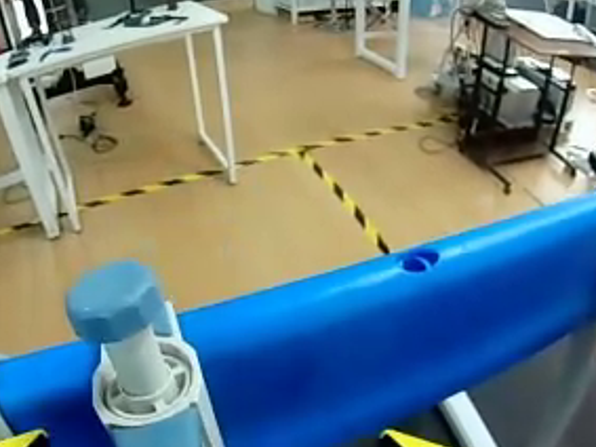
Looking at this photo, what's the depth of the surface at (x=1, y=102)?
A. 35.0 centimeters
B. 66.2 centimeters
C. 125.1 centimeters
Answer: C.
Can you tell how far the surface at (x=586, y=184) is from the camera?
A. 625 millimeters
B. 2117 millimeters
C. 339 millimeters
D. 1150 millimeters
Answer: B.
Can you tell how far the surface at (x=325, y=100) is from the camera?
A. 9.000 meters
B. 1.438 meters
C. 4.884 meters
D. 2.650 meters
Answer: D.
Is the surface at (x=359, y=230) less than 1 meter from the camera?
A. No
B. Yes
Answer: A.
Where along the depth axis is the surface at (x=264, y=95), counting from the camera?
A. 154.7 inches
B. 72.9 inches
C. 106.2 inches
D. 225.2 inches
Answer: C.
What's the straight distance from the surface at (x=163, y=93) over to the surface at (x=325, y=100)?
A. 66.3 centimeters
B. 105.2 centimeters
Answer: B.
